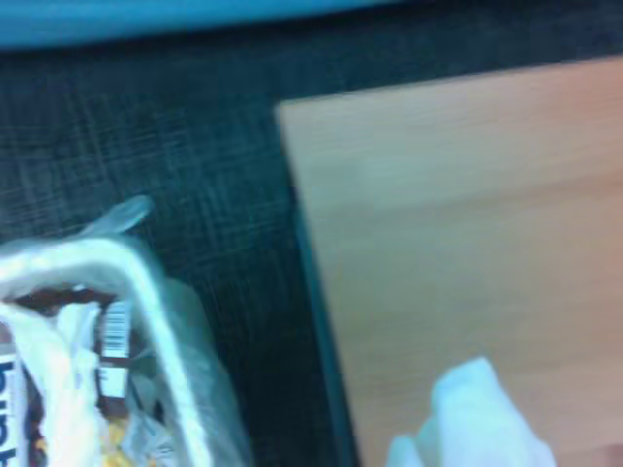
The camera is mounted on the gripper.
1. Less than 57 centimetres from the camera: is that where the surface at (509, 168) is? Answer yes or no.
yes
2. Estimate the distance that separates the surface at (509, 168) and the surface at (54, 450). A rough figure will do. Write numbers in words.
thirty-six centimetres
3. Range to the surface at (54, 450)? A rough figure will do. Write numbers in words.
forty-one centimetres
